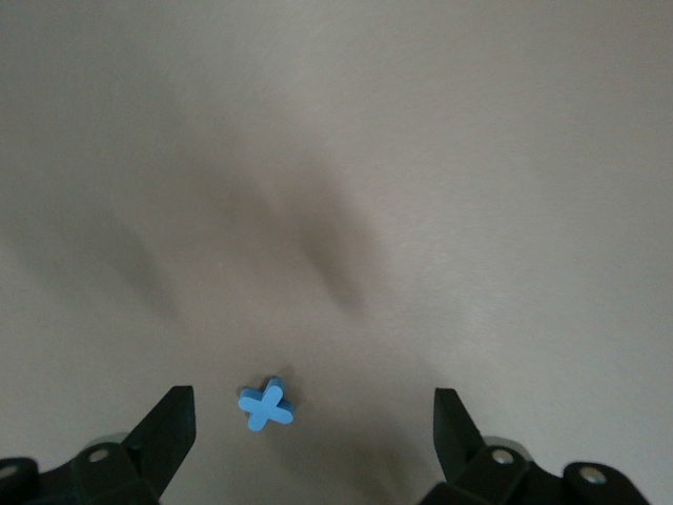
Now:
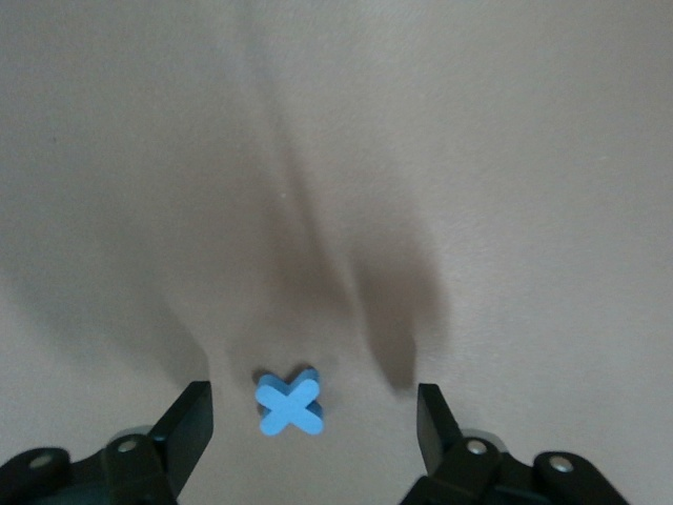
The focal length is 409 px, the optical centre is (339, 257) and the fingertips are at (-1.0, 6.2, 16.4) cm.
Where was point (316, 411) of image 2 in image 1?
[288, 408]
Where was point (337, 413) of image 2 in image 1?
[306, 407]
